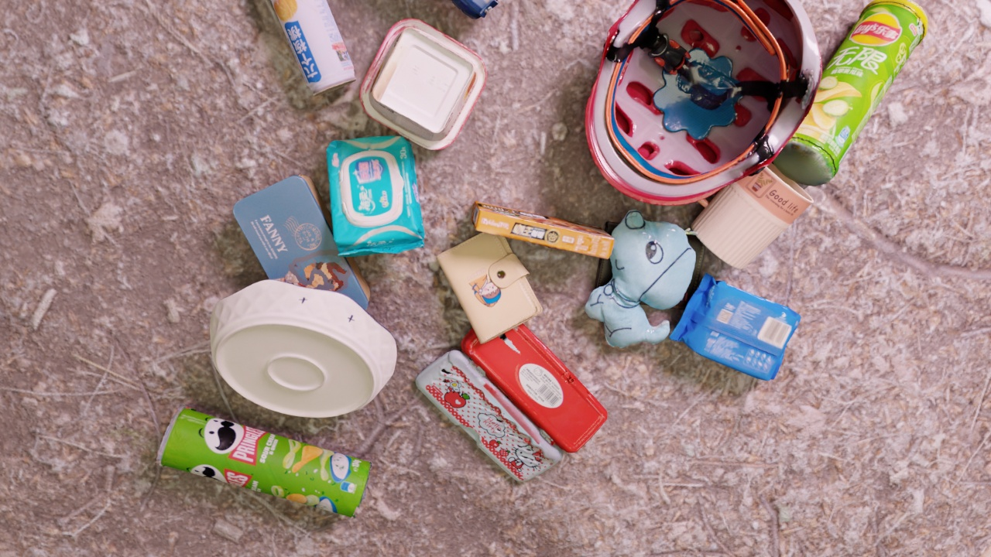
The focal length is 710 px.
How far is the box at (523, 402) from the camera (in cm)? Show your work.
Opposite edges: (465, 335), (580, 448)
Physical size across the line of sight ~ 19.5 cm
Size in pixels = sqrt((580 - 465)**2 + (448 - 335)**2) = 161 px
Depth = focal length * physical size / size in pixels = 710 * 19.5 / 161 = 86.0 cm
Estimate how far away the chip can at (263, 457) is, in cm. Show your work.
Opposite edges: (162, 436), (364, 492)
Physical size across the line of sight ~ 24.7 cm
Size in pixels = sqrt((364 - 162)**2 + (492 - 436)**2) = 210 px
Depth = focal length * physical size / size in pixels = 710 * 24.7 / 210 = 83.5 cm
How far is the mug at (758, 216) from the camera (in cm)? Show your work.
Opposite edges: (786, 176), (711, 252)
Physical size across the line of sight ~ 12.0 cm
Size in pixels = sqrt((786 - 711)**2 + (252 - 176)**2) = 107 px
Depth = focal length * physical size / size in pixels = 710 * 12.0 / 107 = 79.6 cm
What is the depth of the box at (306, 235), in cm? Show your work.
Opposite edges: (292, 176), (363, 309)
Physical size across the line of sight ~ 16.8 cm
Size in pixels = sqrt((363 - 292)**2 + (309 - 176)**2) = 151 px
Depth = focal length * physical size / size in pixels = 710 * 16.8 / 151 = 79.0 cm
